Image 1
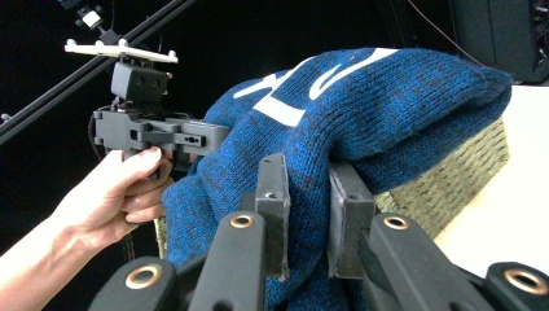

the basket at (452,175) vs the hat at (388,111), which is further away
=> That would be the basket.
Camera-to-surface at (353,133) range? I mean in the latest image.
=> Approximately 8.9 centimeters.
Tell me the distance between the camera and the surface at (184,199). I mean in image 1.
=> That's 13.8 centimeters.
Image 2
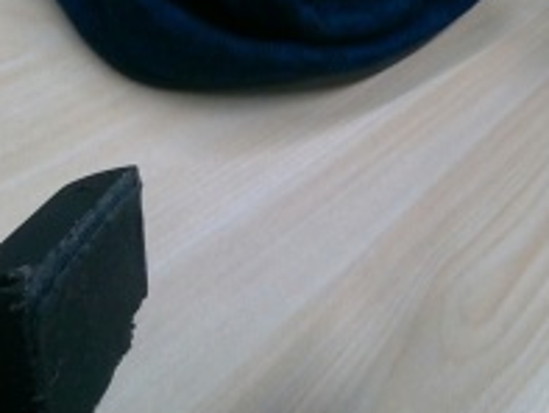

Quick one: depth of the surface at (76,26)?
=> Depth: 20.9 centimeters.
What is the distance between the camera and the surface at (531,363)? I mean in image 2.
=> Around 16.6 centimeters.
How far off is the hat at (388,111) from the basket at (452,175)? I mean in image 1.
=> Roughly 24.2 centimeters.
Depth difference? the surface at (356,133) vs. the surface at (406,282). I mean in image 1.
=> Close to 3.8 centimeters.
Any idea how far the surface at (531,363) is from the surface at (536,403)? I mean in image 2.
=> Looks like 1.1 centimeters.
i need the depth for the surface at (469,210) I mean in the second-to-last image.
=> I'd say 30.1 centimeters.
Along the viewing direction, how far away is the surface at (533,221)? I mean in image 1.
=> It's 26.3 centimeters away.
